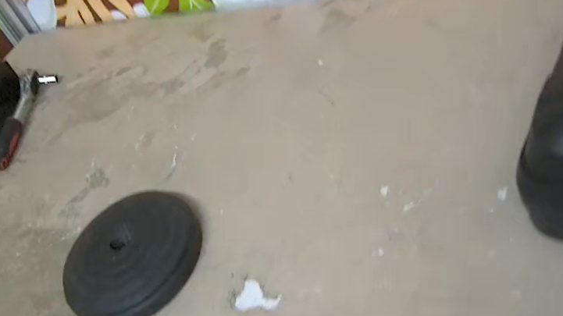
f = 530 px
Panning which way, left or right, would bring the disc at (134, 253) through the centre of the view before it exits?
Answer: left
Splitting the image down the middle and listing items per half, on which half's list, left or right, does the disc not appear?
Answer: right
